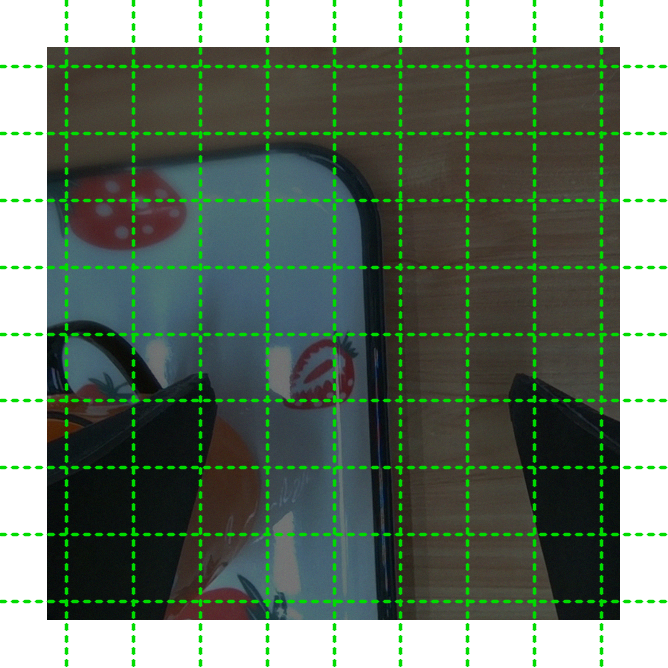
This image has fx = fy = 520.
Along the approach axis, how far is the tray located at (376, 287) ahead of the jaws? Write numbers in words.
Eight centimetres
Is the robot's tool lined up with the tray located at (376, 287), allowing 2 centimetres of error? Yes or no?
No
